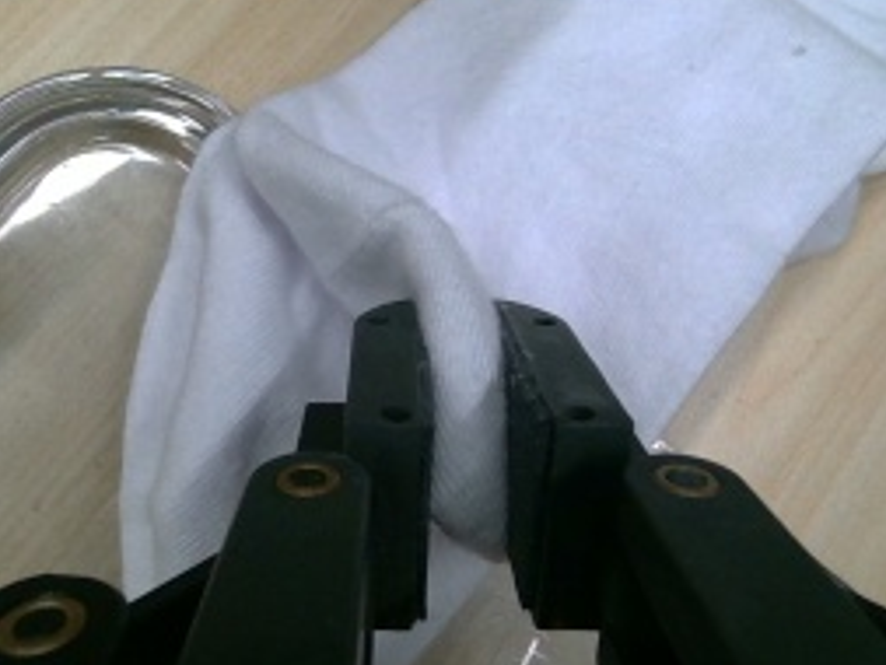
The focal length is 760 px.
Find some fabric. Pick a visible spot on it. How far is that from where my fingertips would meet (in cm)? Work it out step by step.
Where the fingertips would meet: at (470, 381), depth ≈ 11.2 cm
Fabric: at (597, 141), depth ≈ 12.3 cm
Ahead = object depth - fingertip depth = 12.3 - 11.2 = 1.1 cm
Right of the fingertips ≈ 2.2 cm
Down from the fingertips ≈ -3.9 cm
Straight-line distance = sqrt(ahead^2 + right^2 + down^2) = sqrt(1.1^2 + 2.2^2 + (-3.9)^2) = 4.6 cm
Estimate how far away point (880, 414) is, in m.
0.147
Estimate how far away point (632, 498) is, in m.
0.070
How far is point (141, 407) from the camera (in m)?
0.116
